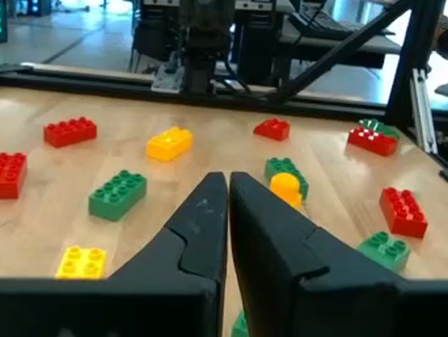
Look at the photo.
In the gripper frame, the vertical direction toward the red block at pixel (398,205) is down.
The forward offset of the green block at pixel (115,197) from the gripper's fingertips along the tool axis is 27.3 centimeters.
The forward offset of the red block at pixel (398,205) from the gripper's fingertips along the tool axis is 30.1 centimeters.
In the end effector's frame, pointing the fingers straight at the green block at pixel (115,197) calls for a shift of 8.3 centimeters to the left and 15.5 centimeters down.
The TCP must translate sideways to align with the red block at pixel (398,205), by 21.5 centimeters to the right.
